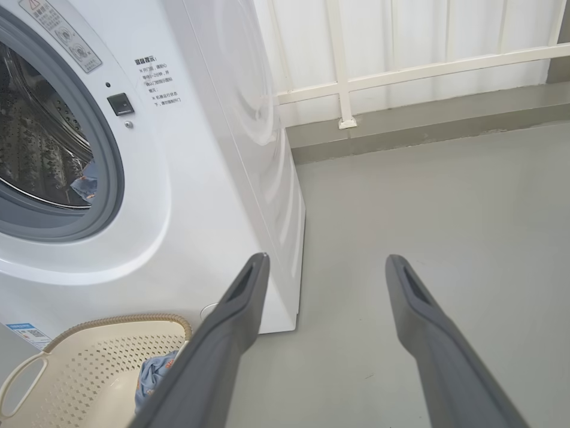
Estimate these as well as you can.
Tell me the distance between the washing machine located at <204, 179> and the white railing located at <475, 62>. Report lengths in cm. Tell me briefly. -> It comes to 102.8 cm.
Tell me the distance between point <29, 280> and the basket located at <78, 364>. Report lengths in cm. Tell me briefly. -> It comes to 17.3 cm.
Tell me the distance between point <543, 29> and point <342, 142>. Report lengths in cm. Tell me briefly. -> It comes to 75.2 cm.
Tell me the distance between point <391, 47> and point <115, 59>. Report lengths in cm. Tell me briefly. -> It comes to 95.4 cm.
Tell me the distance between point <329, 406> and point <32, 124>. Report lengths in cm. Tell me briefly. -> It comes to 71.5 cm.
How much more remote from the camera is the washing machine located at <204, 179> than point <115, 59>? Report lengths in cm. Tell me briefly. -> Estimated 6.8 cm.
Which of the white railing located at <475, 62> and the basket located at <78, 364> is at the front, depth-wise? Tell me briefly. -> The basket, it seems.
